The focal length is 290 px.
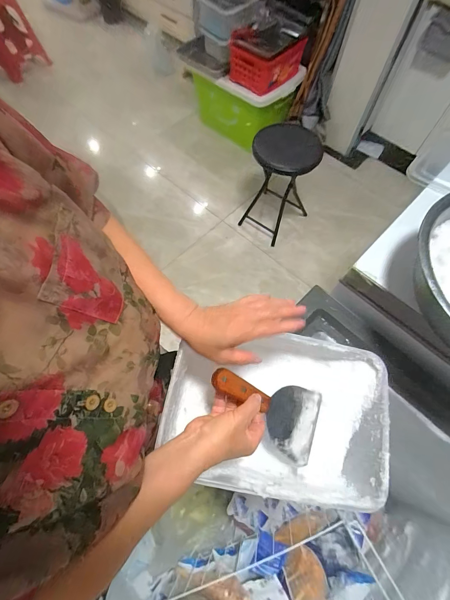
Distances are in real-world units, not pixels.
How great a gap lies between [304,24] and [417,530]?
6.798ft

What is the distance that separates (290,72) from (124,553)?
187.0 centimetres

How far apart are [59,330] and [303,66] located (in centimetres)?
177.3

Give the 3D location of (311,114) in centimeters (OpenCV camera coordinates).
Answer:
(46.7, -100.8, 158.3)

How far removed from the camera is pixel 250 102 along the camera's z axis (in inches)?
61.39

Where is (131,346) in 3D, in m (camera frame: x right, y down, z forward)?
(-0.093, 0.046, 0.290)

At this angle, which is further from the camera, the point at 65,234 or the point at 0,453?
the point at 65,234

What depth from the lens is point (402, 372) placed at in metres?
0.549

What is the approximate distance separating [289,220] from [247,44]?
858 mm

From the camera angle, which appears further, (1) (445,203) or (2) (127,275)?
(1) (445,203)

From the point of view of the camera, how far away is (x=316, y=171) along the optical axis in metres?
1.676

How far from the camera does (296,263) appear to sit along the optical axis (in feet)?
5.227

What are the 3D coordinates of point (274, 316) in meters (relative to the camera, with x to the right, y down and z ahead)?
(0.066, 0.022, 0.389)

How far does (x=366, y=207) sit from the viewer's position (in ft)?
5.175

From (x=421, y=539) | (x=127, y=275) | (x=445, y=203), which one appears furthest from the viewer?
(x=421, y=539)

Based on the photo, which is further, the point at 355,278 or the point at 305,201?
the point at 305,201

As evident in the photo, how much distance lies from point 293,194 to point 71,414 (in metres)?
1.505

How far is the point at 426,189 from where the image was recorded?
1.993 ft

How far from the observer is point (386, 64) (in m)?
1.469

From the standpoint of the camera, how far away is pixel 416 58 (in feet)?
4.472

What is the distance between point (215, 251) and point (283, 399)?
1.116 metres

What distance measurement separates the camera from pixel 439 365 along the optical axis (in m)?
0.511

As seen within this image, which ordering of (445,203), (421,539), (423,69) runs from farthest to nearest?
(423,69) > (421,539) > (445,203)
